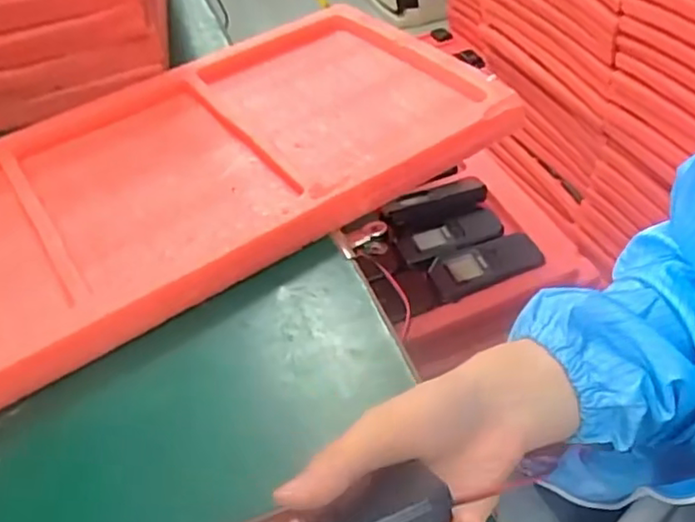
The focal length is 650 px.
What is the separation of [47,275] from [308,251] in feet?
0.626

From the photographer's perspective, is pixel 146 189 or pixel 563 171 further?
pixel 563 171

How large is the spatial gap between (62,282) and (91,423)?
11.9cm

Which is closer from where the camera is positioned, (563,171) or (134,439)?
(134,439)

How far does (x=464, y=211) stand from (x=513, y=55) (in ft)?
2.971

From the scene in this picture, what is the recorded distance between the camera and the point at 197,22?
867 millimetres

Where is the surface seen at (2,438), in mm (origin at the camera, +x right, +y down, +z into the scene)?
(-216, 115, 426)

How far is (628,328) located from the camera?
12.77 inches

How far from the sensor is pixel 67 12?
666 mm

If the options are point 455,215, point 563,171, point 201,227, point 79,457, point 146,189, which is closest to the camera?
point 79,457

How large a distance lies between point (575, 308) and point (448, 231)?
1.137ft

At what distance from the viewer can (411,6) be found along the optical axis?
2.300m

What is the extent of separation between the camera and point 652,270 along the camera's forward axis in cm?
36.4

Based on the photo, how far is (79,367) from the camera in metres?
0.455

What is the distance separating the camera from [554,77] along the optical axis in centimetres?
135.3

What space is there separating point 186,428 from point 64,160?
13.05 inches

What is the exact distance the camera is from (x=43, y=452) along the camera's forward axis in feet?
1.347

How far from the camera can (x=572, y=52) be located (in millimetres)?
1262

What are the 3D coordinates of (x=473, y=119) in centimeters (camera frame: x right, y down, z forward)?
(10.8, -11.5, 54.8)

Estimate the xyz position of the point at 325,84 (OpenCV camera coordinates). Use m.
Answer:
(-0.016, -0.167, 0.657)

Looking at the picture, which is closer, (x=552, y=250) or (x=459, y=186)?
(x=459, y=186)

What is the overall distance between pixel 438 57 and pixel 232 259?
0.925 ft

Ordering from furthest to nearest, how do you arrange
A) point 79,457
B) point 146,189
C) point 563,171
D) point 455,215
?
point 563,171 > point 455,215 > point 146,189 > point 79,457
